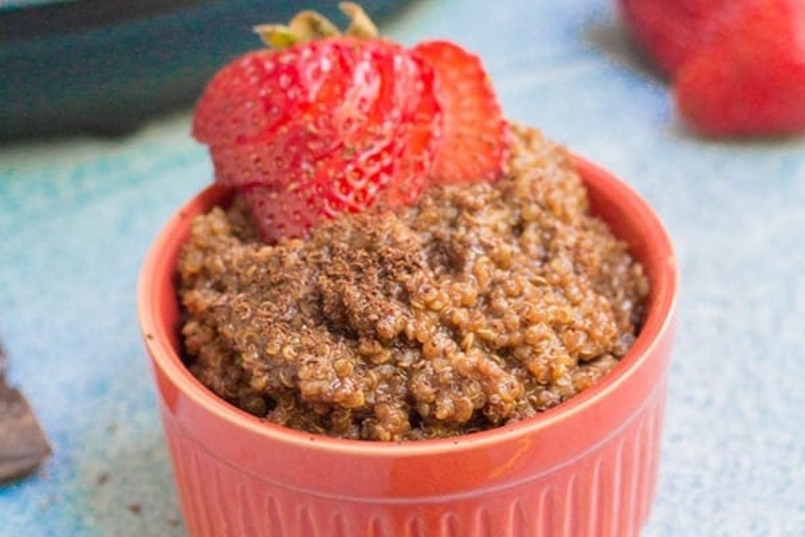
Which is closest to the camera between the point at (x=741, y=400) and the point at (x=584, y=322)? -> The point at (x=584, y=322)
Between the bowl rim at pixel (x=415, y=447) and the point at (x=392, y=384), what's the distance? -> 15 millimetres
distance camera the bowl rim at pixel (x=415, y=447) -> 234 millimetres
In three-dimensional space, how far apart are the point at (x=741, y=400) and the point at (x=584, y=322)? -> 76 millimetres
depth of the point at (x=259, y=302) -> 257 millimetres
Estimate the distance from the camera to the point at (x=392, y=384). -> 245 millimetres
